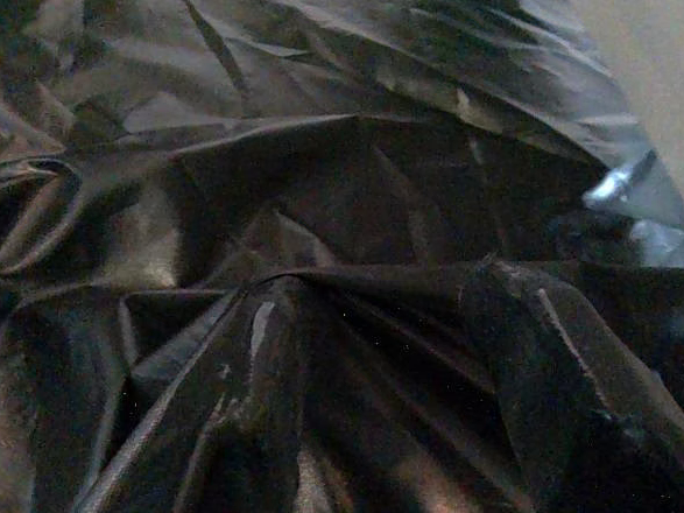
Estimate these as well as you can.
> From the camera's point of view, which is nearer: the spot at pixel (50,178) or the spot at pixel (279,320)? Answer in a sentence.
It's the spot at pixel (279,320).
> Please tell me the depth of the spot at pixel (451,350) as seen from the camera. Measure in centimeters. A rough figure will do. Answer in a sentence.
I'd estimate 11 centimeters.
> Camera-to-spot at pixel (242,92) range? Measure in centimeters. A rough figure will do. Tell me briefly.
Close to 15 centimeters.
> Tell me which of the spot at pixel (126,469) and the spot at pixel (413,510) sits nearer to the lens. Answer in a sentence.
The spot at pixel (126,469) sits closer.
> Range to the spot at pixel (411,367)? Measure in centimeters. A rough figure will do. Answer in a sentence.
The spot at pixel (411,367) sits about 12 centimeters away.
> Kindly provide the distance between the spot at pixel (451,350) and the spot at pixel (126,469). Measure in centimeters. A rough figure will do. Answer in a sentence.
That's roughly 7 centimeters.
